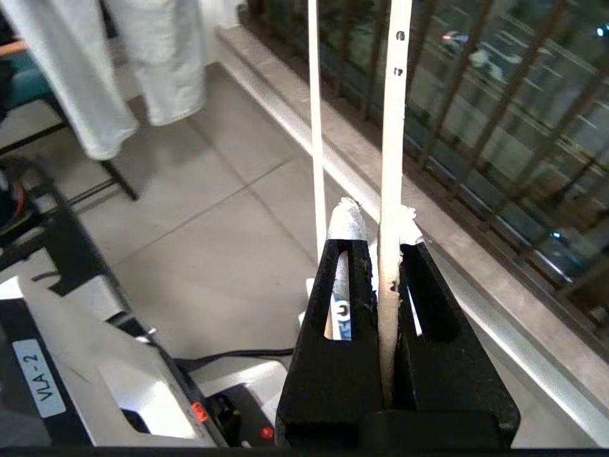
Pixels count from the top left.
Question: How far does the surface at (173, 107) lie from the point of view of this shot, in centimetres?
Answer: 118.4 centimetres

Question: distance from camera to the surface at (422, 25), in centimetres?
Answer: 90.0 centimetres

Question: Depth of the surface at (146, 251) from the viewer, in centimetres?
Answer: 147.3 centimetres

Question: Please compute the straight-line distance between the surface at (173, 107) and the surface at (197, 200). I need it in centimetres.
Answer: 44.2 centimetres

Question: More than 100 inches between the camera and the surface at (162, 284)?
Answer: nope

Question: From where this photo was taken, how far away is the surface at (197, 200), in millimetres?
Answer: 1557 millimetres

